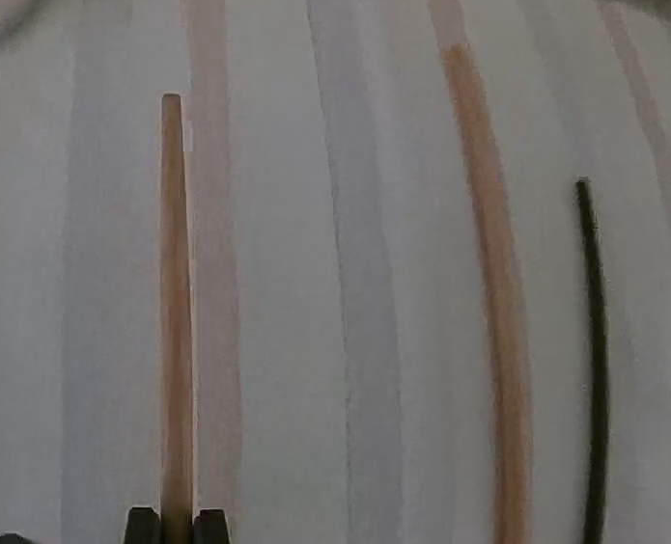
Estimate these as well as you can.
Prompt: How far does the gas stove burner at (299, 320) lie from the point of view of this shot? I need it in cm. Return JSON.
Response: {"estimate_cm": null}

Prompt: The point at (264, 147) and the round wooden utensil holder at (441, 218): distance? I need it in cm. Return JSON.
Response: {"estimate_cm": null}

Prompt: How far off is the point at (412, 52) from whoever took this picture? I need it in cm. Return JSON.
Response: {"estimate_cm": 22.1}

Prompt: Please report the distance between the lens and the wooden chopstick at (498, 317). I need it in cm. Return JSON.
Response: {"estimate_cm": 19.9}

